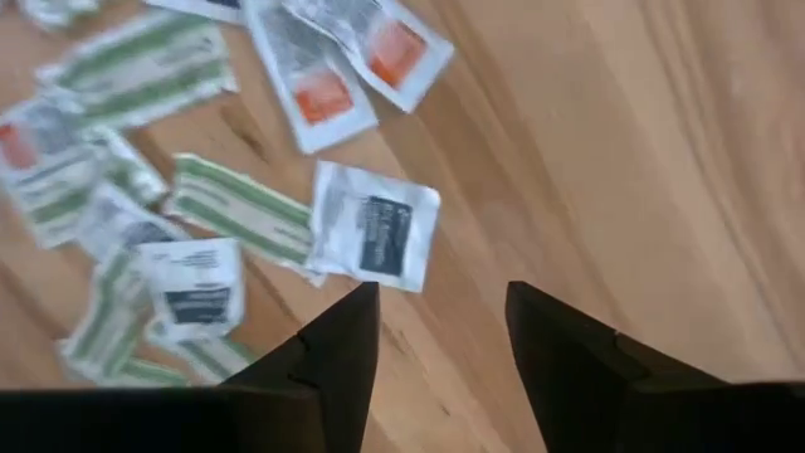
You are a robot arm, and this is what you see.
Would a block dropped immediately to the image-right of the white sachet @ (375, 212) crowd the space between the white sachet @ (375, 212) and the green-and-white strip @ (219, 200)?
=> no
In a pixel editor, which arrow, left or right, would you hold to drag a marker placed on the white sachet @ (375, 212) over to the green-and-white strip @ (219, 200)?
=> left
